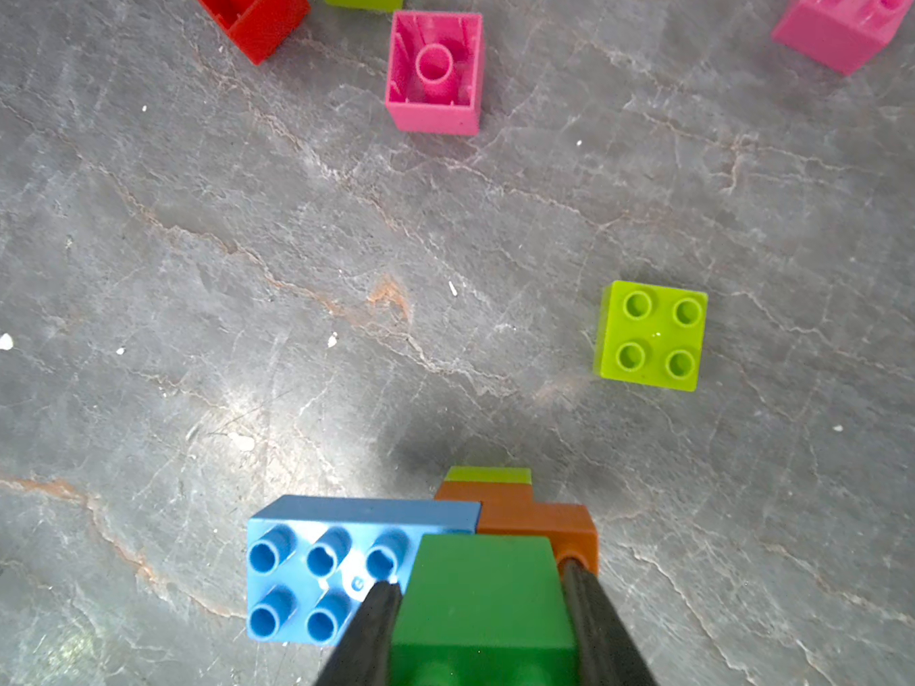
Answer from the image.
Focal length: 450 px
If a reach ended at the lime square brick at (649,334) instead of the blue oblong brick at (321,568), which way must the arm go to fix it, left or right?
Left.
First claim: the orange brick at (536,517) is nearer the camera than the green lego brick at (482,609). Second claim: the green lego brick at (482,609) is nearer the camera than the orange brick at (536,517). Which is false, the second claim or the first claim?
The first claim.
Suppose the blue oblong brick at (321,568) is pushed on its right side, camera view. Does it slide toward the lime square brick at (649,334)?
No.
Reading the image line by line, starting at the top like a page of text, which of the lime square brick at (649,334) or the green lego brick at (482,609) comes later?
The green lego brick.
Reading the picture downward from its upper edge, which comes last, the lime square brick at (649,334) or the orange brick at (536,517)?
The orange brick.
